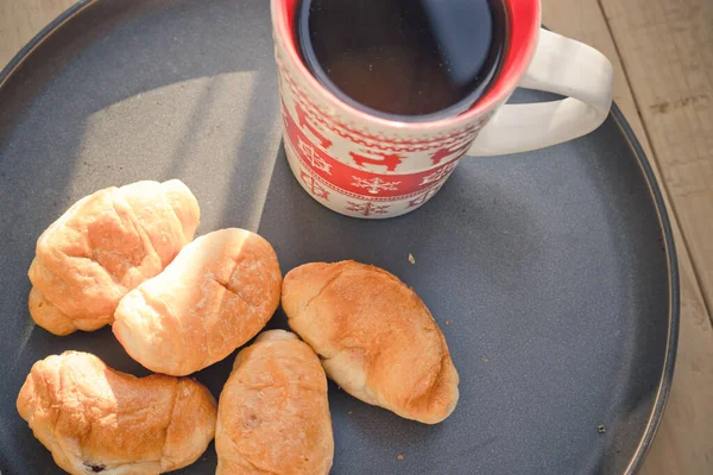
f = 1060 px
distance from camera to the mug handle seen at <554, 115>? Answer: 14.6 inches
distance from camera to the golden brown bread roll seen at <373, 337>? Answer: 14.9 inches
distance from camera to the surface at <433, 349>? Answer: 14.8 inches
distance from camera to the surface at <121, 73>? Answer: 16.2 inches
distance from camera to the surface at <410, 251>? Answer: 15.9 inches
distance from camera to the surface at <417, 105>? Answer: 13.5 inches
